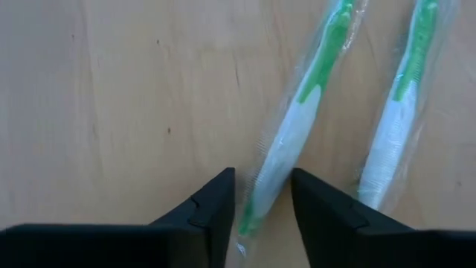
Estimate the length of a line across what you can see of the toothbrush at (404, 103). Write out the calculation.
Real size ~ 1.3 cm
Edge pixels: (387, 98), (415, 107)
Apparent size = sqrt((415 - 387)**2 + (107 - 98)**2) = 29 px
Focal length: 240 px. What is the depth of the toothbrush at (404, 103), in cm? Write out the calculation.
Depth = focal length * real size / apparent size = 240 * 1.3 / 29 = 10.8 cm
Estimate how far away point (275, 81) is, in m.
0.115
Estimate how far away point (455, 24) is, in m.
0.113
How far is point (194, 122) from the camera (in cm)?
11.6
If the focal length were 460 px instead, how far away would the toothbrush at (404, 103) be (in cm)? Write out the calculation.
Depth = focal length * real size / apparent size = 460 * 1.3 / 29 = 20.6 cm
